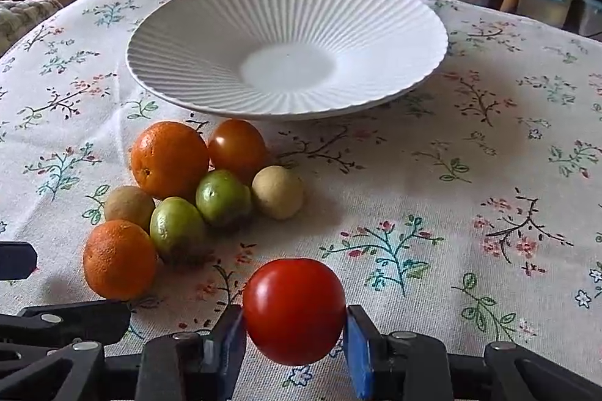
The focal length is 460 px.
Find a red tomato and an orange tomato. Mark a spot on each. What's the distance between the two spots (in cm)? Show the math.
Red tomato: at (294, 310), depth ≈ 13.0 cm
Orange tomato: at (238, 148), depth ≈ 22.6 cm
Gap across the image ≈ 6.6 cm
Depth gap = 22.6 - 13.0 = 9.6 cm
Straight-line distance = √(gap across the image² + depth gap²) = √(6.6² + 9.6²) = 11.6 cm
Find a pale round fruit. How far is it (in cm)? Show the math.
Pixel: (277, 193)
Edge pixels: (268, 166), (289, 217)
Apparent size = √((289 - 268)² + (217 - 166)²) = 55 px
Actual size ≈ 2.6 cm
Depth = focal length · actual size / apparent size = 460 · 2.6 / 55 = 21.7 cm
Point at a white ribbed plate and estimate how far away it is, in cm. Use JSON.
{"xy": [200, 52], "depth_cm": 29.9}
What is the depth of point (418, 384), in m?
0.076
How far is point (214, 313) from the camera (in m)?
0.191
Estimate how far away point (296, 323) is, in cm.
12.9
